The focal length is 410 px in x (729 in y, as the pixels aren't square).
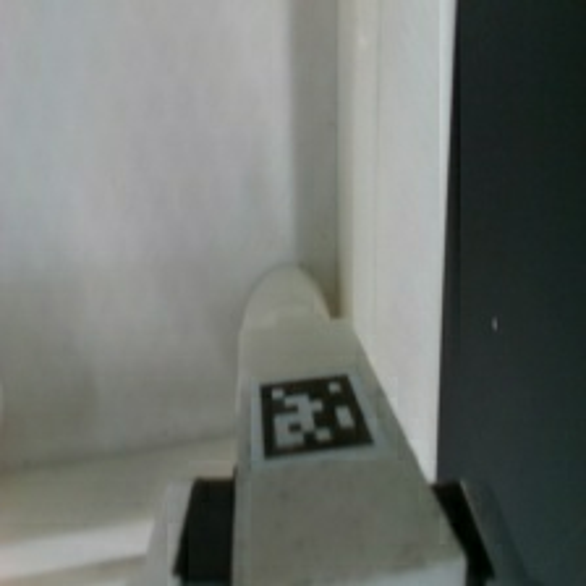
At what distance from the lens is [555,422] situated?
17.1cm

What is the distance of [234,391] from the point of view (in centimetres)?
14.9

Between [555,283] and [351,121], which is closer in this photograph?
[351,121]

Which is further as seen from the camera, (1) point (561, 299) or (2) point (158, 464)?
(1) point (561, 299)

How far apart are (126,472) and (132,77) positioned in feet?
0.239

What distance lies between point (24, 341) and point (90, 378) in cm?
2.2

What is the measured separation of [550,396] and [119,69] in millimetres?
175

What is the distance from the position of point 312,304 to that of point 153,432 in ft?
0.217

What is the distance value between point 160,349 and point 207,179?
3.8cm

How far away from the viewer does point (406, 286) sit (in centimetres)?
12.1

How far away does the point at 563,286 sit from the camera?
0.528ft

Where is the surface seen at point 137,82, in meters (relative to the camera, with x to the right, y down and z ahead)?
(-0.050, -0.036, 0.130)

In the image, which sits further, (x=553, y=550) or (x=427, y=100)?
(x=553, y=550)

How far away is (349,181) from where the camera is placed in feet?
0.405

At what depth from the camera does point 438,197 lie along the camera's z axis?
0.117 m

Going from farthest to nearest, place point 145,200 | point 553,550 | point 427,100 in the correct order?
1. point 553,550
2. point 145,200
3. point 427,100

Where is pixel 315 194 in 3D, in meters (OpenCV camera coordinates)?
(0.006, -0.018, 0.141)

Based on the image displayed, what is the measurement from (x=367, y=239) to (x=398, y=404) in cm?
3.2

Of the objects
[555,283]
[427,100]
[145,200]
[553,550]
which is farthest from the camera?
[553,550]

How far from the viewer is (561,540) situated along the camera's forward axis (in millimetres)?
182

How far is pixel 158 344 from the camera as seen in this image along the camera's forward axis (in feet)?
0.471

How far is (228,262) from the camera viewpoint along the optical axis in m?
0.142

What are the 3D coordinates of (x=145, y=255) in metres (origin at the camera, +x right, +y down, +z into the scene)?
(-0.051, -0.006, 0.138)
